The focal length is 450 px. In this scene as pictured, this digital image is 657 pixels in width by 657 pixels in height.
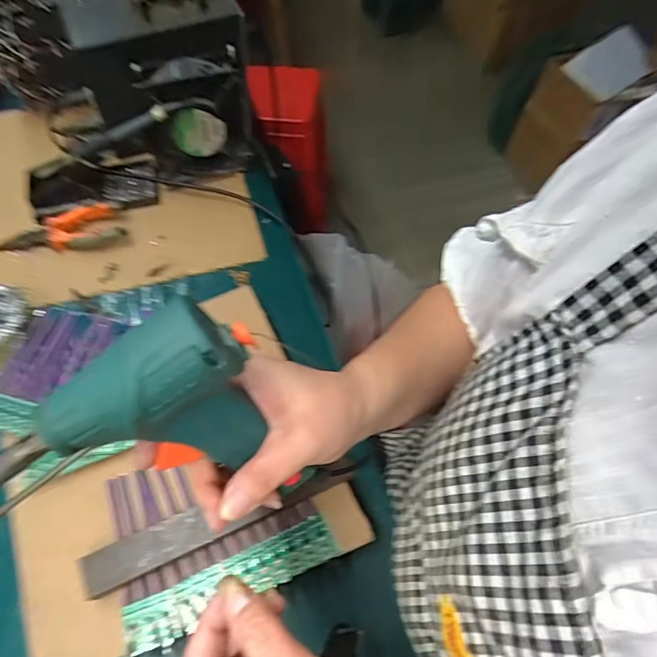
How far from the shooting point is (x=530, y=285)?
0.895 feet

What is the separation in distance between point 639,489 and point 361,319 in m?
0.758

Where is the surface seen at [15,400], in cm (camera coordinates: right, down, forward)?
(-28.0, 6.6, 36.1)

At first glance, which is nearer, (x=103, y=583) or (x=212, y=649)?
(x=212, y=649)

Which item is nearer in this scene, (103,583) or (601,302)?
(601,302)

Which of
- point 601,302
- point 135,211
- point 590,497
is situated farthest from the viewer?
point 135,211

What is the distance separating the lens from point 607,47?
171.8cm

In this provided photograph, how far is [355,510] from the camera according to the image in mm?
331

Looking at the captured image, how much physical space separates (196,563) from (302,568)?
0.264 ft

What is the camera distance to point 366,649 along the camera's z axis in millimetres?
312

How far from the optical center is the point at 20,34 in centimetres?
55.0

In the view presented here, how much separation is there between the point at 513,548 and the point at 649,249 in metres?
0.147

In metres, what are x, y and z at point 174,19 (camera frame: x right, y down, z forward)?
(-0.179, -0.340, 0.527)

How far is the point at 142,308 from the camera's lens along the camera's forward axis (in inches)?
18.62

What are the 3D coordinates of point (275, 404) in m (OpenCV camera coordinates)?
(-0.030, 0.042, 0.235)

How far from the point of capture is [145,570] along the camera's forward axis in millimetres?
288

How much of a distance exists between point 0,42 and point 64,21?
89mm

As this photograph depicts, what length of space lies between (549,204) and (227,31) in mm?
440

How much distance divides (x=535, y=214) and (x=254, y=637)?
10.55 inches

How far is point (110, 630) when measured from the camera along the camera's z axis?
27.7cm

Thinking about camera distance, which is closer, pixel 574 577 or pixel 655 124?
pixel 574 577

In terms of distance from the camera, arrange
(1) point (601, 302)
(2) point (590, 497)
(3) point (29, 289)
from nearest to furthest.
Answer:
1. (2) point (590, 497)
2. (1) point (601, 302)
3. (3) point (29, 289)

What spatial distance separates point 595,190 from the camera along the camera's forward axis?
0.262 m
